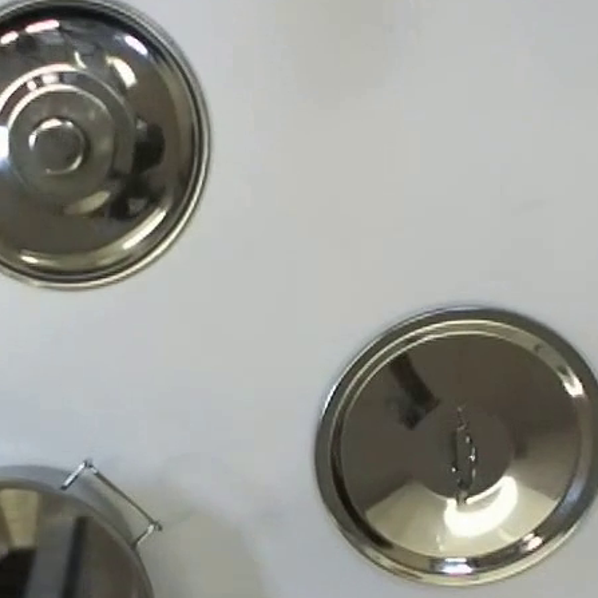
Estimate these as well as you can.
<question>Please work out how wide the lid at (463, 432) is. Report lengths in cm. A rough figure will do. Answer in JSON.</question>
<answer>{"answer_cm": 10}</answer>
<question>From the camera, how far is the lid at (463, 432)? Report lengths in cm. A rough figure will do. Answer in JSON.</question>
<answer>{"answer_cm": 34}</answer>
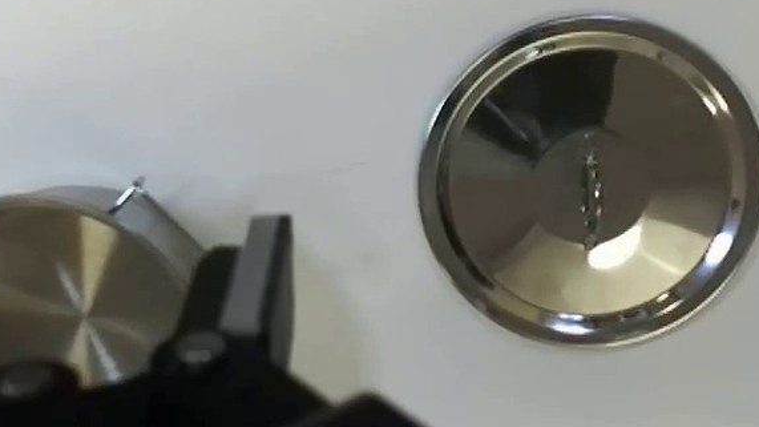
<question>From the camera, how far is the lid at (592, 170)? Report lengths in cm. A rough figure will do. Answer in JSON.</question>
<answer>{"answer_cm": 29}</answer>
